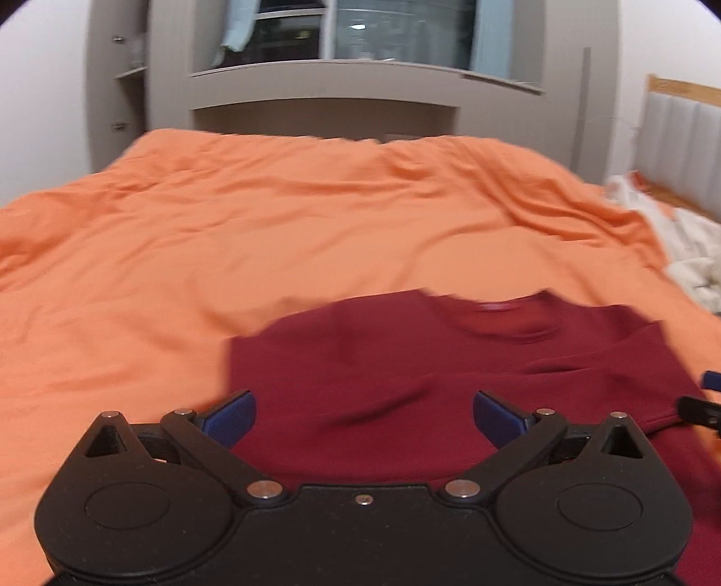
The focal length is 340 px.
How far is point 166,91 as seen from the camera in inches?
49.26

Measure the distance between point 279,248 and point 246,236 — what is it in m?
0.086

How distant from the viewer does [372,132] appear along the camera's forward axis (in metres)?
1.605

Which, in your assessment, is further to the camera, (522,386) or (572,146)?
(572,146)

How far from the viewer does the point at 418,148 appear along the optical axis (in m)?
0.771

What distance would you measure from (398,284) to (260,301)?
0.567 feet

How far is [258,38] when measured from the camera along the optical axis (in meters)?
1.677

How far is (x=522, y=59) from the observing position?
1.437 metres

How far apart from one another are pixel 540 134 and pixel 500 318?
5.454 ft

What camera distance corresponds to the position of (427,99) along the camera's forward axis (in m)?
1.390

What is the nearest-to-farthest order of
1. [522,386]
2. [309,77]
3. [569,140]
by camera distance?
1. [522,386]
2. [309,77]
3. [569,140]

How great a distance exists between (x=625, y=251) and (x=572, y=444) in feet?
2.433

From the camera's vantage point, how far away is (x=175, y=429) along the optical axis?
0.081 meters

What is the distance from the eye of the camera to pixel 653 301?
370 millimetres

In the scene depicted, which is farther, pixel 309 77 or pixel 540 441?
pixel 309 77

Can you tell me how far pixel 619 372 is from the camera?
0.264 metres

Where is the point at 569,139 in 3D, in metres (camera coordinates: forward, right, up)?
(1.457, 1.143, 0.960)

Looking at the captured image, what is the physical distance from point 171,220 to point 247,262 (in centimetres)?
30.0

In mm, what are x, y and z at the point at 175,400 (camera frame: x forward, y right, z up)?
(239, -156, -74)

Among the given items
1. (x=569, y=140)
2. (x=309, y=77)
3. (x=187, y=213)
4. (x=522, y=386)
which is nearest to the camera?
(x=522, y=386)

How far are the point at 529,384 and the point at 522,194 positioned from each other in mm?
593

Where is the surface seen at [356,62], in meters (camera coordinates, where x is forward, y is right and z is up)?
(1.279, -0.047, 1.171)
